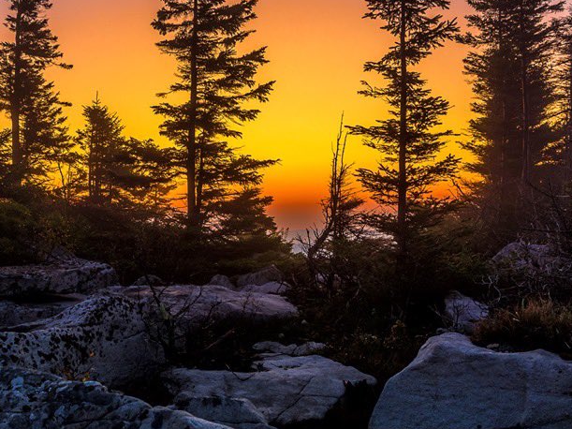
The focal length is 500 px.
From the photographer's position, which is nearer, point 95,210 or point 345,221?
point 345,221

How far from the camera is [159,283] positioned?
42.3 ft

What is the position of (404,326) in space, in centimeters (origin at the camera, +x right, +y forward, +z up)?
(218, 929, -207)

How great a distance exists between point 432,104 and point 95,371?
13.9m

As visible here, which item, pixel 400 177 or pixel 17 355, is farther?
pixel 400 177

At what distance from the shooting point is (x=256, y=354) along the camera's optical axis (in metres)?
8.06

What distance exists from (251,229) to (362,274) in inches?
382

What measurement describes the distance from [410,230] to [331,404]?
6058 millimetres

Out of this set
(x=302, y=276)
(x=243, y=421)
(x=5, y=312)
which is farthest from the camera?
(x=302, y=276)

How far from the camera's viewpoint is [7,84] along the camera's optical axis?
97.5ft

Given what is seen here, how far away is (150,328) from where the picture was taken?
6.98 meters

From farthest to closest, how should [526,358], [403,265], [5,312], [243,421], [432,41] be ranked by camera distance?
1. [432,41]
2. [403,265]
3. [5,312]
4. [526,358]
5. [243,421]

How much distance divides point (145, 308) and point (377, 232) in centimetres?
807

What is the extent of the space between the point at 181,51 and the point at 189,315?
1661 cm

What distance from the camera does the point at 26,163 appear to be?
28.6m

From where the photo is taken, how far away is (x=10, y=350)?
5.13 metres

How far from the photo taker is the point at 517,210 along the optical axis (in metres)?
23.0

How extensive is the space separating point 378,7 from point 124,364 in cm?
1492

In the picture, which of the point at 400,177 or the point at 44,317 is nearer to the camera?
the point at 44,317

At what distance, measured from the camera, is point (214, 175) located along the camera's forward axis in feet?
71.9

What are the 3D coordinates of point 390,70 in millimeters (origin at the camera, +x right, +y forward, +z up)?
(3434, 16768, 4747)

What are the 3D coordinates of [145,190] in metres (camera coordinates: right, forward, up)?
(-6.61, 22.95, 1.12)

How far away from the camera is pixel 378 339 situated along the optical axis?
888cm
